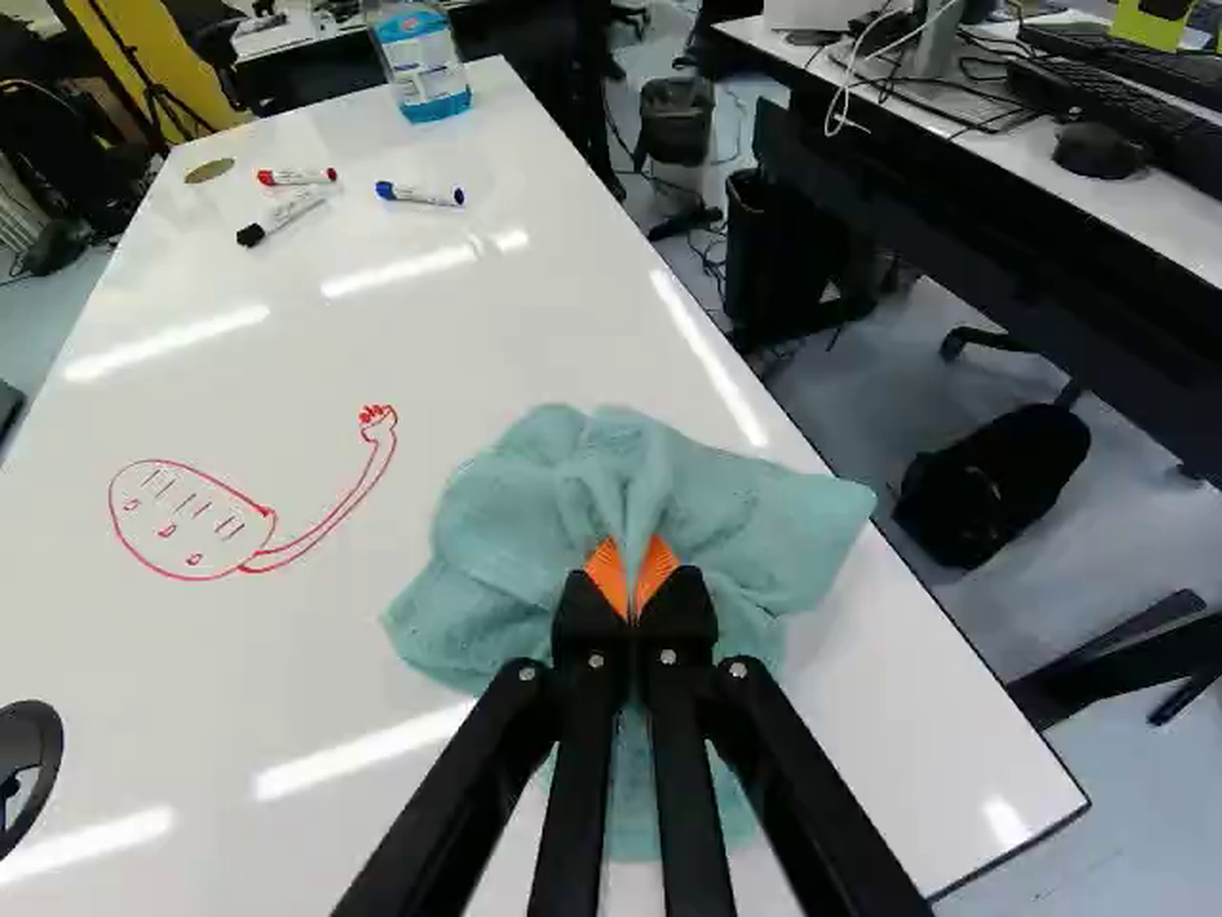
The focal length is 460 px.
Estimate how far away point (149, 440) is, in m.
0.34
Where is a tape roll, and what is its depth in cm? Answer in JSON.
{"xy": [209, 170], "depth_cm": 65.1}
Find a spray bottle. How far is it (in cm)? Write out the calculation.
Location: (419, 65)
Edges: (389, 72), (454, 51)
Apparent size = √((454 − 389)² + (72 − 51)²) = 68 px
Actual size ≈ 9.6 cm
Depth = focal length × actual size / apparent size = 460 × 9.6 / 68 = 64.9 cm
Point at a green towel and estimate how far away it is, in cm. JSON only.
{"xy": [514, 518], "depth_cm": 20.4}
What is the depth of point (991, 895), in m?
0.73
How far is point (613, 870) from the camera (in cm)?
18.0
